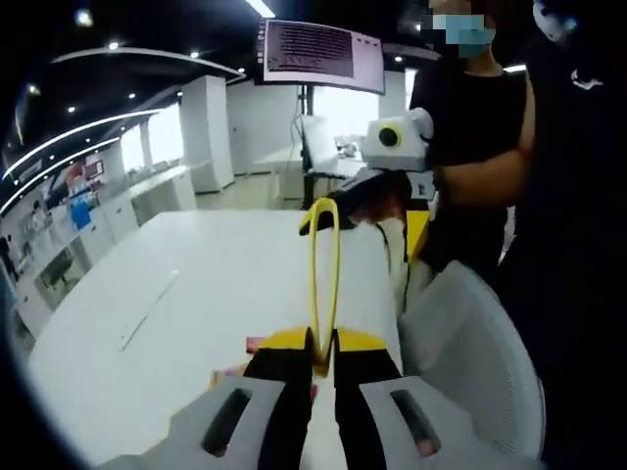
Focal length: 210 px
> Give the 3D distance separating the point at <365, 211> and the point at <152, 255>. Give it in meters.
approx. 0.773 metres
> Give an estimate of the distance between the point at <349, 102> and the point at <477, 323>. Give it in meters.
approx. 4.609 metres
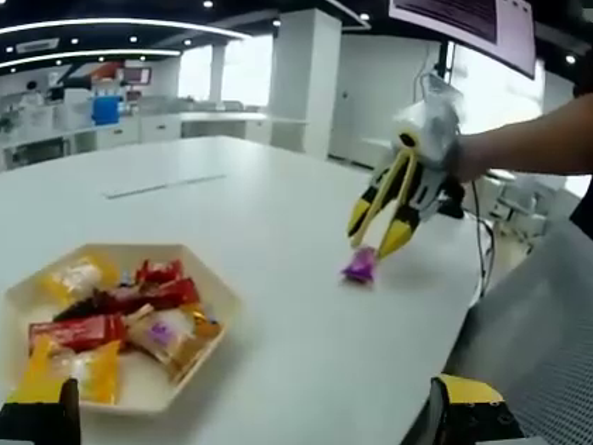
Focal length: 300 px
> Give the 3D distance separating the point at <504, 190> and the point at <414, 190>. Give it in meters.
approx. 3.664 metres
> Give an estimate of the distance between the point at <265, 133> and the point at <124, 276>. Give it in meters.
approx. 3.238 metres
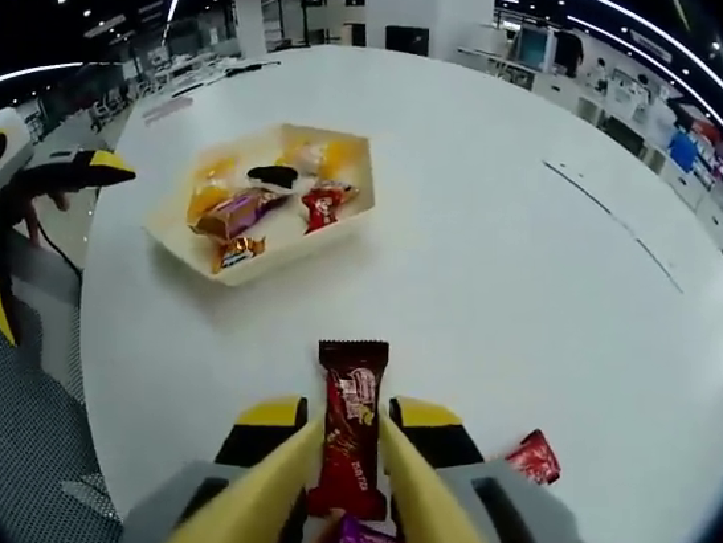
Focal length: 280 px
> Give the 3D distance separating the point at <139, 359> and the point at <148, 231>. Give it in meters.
approx. 0.102 metres
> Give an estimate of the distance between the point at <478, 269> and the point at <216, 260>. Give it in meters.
approx. 0.194 metres
